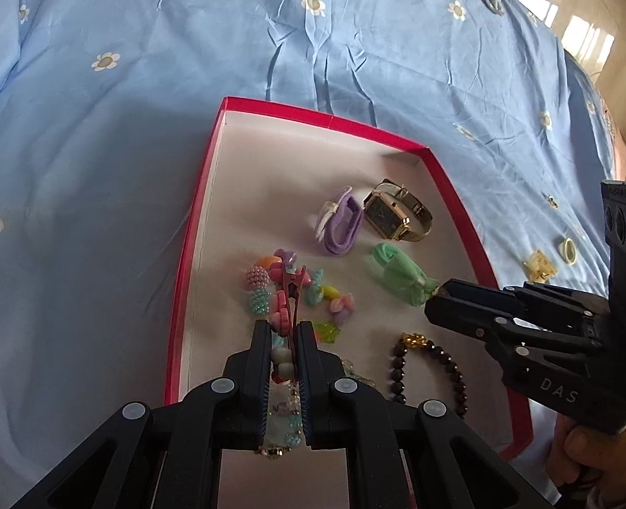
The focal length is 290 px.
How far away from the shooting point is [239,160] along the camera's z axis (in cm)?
21.1

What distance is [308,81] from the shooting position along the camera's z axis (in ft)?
1.199

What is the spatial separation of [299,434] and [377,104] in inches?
15.11

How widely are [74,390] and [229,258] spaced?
0.123 metres

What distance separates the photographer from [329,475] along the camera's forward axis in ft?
0.367

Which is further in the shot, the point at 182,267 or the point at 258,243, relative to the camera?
the point at 258,243

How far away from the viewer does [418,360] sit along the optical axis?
0.535ft

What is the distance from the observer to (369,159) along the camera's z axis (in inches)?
10.50

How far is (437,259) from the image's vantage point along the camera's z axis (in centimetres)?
21.9

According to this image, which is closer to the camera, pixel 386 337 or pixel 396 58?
pixel 386 337

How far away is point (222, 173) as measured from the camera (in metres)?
0.198

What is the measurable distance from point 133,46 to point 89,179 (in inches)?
11.37

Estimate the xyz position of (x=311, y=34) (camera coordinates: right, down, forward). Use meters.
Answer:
(0.007, -0.335, 0.352)

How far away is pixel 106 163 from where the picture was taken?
0.195m

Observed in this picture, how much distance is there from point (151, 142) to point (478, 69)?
607mm

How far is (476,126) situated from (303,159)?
1.334 feet

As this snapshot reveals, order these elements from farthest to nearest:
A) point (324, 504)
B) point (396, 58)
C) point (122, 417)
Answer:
point (396, 58) > point (324, 504) > point (122, 417)

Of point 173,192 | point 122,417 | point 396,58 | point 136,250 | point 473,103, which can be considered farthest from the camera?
point 473,103

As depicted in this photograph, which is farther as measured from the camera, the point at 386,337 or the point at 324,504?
the point at 386,337

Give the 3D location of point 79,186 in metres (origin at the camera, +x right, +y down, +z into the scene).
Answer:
(-0.188, -0.057, 0.176)

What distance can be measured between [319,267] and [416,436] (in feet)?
0.407

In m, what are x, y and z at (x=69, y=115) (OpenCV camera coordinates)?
(-0.270, -0.161, 0.214)

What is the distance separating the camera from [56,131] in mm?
197
